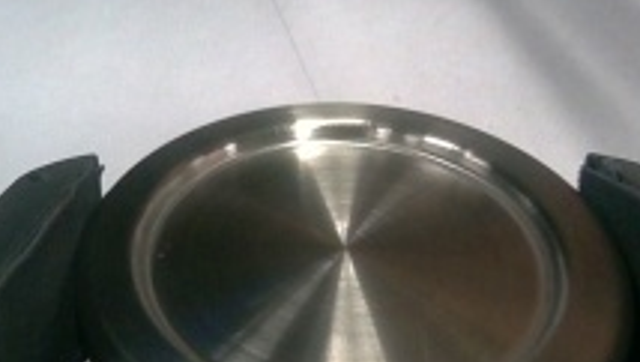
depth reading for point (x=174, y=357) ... 2.8 inches
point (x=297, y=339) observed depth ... 2.9 inches
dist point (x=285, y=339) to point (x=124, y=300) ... 0.8 inches
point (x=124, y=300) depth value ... 3.0 inches
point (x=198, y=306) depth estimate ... 3.0 inches
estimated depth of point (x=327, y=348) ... 2.9 inches
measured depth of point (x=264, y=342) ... 2.9 inches
